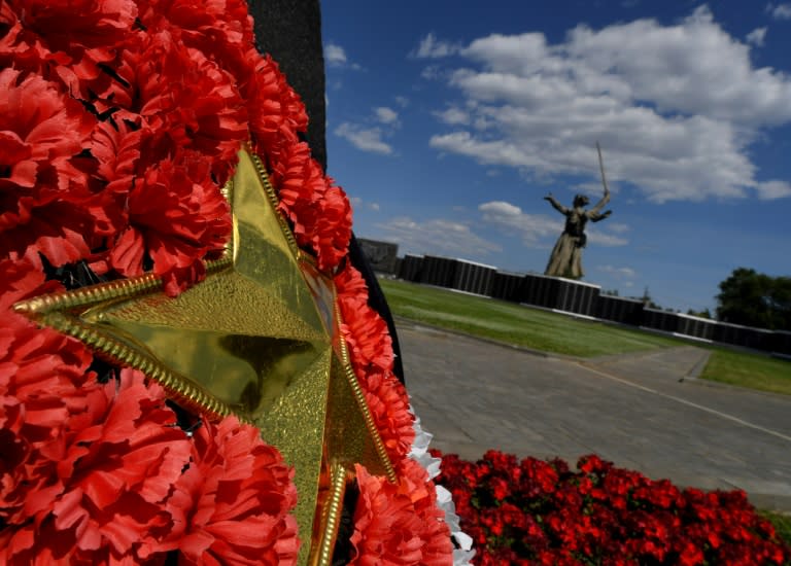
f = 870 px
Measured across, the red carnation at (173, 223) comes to eight centimetres.
